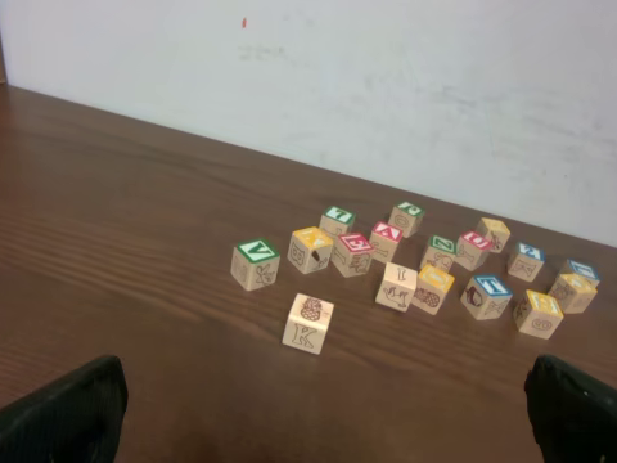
In terms of distance to the camera, which is greater: the spot at pixel (39,90) or the spot at pixel (567,290)?
The spot at pixel (39,90) is further away.
Farther one, the spot at pixel (377,48) or the spot at pixel (409,399)?
The spot at pixel (377,48), I'd say.
I need the actual distance from the spot at pixel (79,268) to the spot at pixel (170,297), not the on-screen one. Report lengths in metres.
That's roughly 0.080 m.
Distance between the spot at pixel (377,48) and the spot at pixel (567,290) please
Report lengths in metres.
Roughly 0.364 m.
Estimate the camera's range to the spot at pixel (170,297). Report lengths in metres.
Roughly 0.336 m.
Give me the depth of the spot at pixel (79,268). Report lengths in metres.
0.344 m, roughly.
Estimate the distance from the camera to the spot at pixel (458,362). Report lengths in metres.
Maybe 0.340 m.
